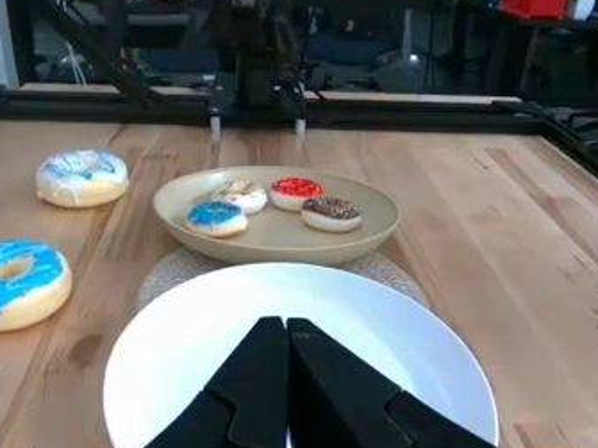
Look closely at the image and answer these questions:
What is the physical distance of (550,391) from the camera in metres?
0.345

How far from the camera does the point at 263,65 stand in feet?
2.355

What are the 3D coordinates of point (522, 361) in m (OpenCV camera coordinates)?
(0.134, 0.084, 0.367)

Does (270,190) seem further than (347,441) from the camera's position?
Yes

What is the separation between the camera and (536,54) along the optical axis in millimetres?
2904

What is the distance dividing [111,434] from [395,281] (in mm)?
246

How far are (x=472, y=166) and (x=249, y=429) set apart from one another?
0.642 m

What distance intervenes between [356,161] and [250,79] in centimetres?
17.5

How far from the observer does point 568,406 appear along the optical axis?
335 mm

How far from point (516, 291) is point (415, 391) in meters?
0.156

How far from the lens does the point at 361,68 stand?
298.8cm

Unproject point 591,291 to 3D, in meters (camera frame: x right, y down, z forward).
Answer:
(0.212, 0.050, 0.447)

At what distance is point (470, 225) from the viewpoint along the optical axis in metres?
0.532

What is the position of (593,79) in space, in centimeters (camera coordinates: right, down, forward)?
(137.3, -67.7, 291.1)

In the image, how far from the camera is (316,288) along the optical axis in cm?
36.7

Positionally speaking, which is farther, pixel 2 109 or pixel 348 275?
pixel 2 109

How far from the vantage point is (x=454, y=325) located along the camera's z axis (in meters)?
0.394

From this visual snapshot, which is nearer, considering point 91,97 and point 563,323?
point 563,323

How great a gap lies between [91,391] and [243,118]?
1.612 ft

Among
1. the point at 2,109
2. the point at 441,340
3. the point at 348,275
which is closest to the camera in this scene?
the point at 441,340

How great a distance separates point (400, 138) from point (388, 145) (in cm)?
3.9

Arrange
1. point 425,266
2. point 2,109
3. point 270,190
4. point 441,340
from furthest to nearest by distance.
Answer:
point 2,109
point 270,190
point 425,266
point 441,340

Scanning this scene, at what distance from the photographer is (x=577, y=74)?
293.5cm
